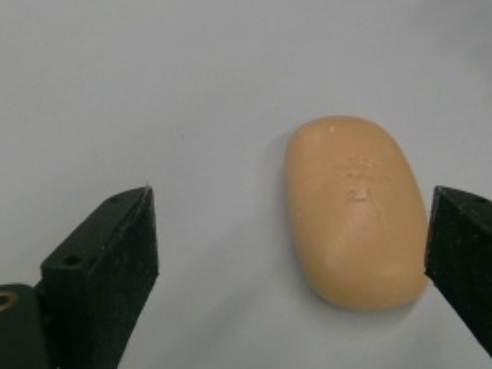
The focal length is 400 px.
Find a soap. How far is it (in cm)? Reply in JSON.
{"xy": [357, 212], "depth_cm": 15.8}
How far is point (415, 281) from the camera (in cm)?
15.2
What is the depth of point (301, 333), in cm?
15.7
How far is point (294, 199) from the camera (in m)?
0.169
